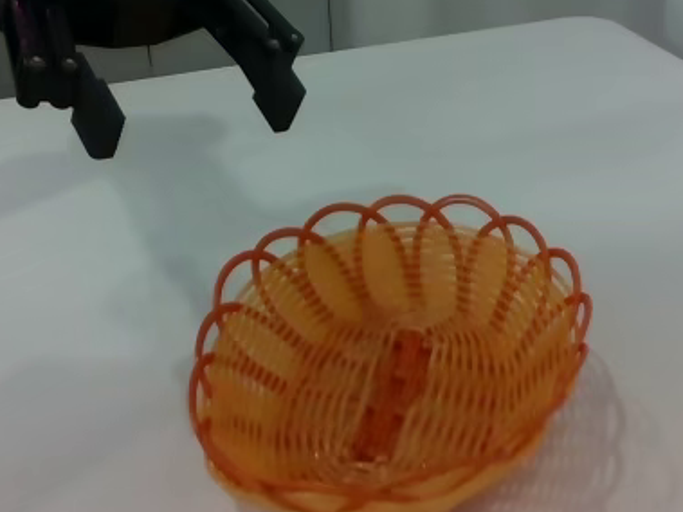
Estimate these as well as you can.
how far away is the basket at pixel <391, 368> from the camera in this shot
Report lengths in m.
0.433
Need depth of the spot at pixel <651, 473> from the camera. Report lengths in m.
0.398
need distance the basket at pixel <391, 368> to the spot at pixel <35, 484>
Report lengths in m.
0.140
